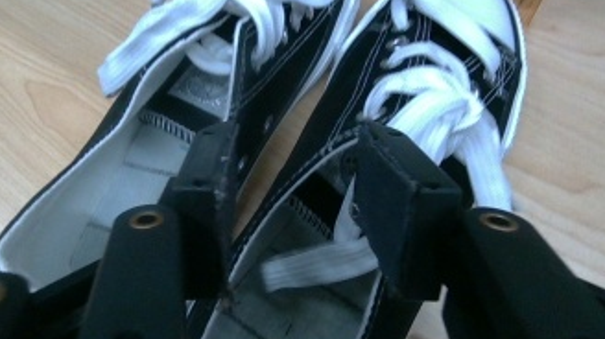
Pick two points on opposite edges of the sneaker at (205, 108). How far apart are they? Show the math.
True span: about 6.8 cm
Opposite edges: (117, 48), (262, 147)
Span in pixels = sqrt((262 - 117)^2 + (147 - 48)^2) = 176 px
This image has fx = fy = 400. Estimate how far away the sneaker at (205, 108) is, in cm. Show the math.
Depth = focal length * true span / span in pixels = 400 * 6.8 / 176 = 15.5 cm
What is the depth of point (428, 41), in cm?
17.5
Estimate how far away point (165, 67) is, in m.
0.157
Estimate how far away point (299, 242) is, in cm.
14.5
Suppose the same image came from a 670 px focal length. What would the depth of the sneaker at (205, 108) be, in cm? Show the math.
Depth = focal length * true span / span in pixels = 670 * 6.8 / 176 = 25.9 cm
